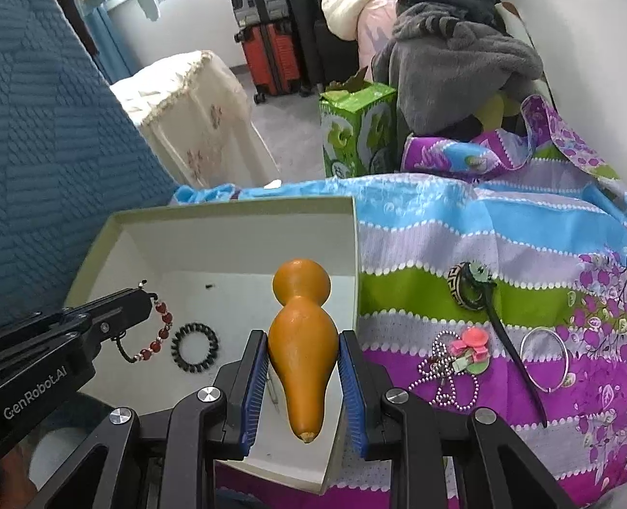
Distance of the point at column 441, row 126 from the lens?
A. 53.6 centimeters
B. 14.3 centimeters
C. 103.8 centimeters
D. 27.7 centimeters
A
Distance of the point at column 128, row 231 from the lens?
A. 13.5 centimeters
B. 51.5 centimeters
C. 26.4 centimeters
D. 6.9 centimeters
C
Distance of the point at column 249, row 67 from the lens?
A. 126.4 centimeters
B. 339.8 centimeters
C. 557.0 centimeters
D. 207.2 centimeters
A
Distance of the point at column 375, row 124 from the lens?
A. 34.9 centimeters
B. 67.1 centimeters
B
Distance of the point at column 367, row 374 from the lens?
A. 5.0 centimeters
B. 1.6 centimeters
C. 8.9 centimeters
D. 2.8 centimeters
C
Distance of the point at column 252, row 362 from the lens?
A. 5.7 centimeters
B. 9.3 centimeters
B
